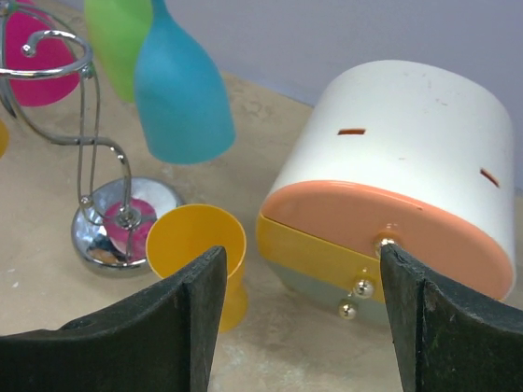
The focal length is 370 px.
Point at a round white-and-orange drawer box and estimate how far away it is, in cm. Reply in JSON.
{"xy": [402, 156], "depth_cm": 27.3}
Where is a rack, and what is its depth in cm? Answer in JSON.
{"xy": [106, 209], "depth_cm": 48.3}
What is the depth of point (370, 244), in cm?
29.9
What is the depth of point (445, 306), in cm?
8.4
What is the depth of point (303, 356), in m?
0.433
